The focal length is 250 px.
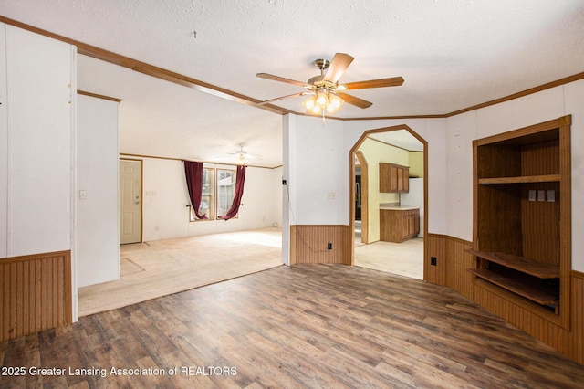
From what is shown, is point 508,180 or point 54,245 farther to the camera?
point 508,180

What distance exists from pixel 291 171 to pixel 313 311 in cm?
229

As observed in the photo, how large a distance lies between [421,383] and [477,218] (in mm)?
2191

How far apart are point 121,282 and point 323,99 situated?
3510 mm

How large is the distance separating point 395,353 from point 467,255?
6.40 ft

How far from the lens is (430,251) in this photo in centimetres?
375

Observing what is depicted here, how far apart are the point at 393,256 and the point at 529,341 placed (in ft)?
9.49

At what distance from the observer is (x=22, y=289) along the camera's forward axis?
80.7 inches

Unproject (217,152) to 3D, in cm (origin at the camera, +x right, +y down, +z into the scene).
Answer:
(-198, -113, 679)

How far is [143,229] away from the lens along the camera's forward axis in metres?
6.56

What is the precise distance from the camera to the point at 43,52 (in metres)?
2.11

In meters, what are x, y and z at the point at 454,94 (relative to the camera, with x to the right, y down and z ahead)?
(1.89, -1.16, 2.96)

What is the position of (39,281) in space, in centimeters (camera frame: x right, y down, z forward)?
(-210, 73, 212)

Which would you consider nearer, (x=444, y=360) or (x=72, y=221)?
(x=444, y=360)

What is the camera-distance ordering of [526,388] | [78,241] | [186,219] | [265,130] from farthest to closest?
[186,219] > [265,130] > [78,241] > [526,388]

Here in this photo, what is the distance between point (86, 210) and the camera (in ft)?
11.0

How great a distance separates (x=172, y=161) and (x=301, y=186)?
15.0ft

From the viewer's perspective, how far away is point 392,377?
1742 millimetres

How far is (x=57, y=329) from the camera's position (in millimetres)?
2211

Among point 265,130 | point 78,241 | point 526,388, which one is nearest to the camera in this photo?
point 526,388

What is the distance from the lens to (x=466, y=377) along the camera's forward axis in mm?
1751

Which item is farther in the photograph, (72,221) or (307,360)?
(72,221)

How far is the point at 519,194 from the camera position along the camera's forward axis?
310 centimetres
